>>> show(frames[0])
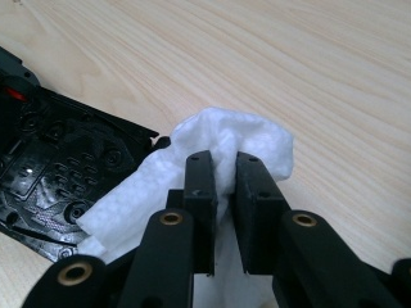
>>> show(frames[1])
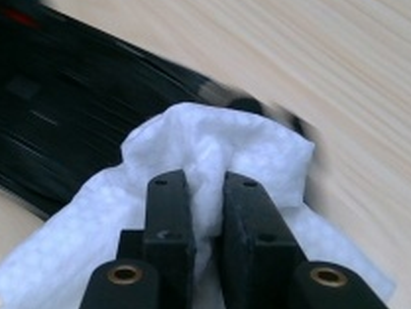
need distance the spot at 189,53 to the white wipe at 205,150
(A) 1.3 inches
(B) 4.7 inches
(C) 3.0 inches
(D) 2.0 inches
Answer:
B
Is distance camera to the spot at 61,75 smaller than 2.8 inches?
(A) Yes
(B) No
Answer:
B
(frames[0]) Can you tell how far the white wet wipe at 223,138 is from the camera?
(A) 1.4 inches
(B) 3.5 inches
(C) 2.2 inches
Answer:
B
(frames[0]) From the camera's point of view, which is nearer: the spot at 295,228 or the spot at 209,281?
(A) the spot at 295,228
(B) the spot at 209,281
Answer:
A
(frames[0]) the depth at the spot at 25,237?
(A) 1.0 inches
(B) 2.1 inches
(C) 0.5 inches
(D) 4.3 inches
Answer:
D
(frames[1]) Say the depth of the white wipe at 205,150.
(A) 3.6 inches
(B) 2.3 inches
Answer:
A
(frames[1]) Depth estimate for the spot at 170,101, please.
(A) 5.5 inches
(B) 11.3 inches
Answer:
A
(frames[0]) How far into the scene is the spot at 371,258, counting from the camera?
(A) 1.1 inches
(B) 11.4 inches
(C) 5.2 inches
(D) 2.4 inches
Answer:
C
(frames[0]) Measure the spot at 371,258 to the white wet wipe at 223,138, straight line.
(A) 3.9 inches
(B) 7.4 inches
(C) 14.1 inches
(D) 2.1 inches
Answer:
A
